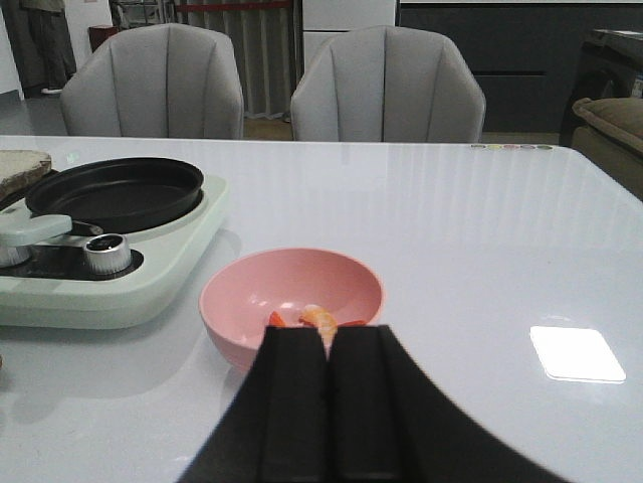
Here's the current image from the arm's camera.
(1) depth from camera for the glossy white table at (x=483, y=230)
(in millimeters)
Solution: 569
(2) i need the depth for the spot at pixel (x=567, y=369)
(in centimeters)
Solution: 36.4
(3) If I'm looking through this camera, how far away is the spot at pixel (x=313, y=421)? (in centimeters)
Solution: 8.1
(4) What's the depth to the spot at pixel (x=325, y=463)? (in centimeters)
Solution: 7.3
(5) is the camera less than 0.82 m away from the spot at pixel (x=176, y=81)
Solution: No
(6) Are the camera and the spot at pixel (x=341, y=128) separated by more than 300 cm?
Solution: No
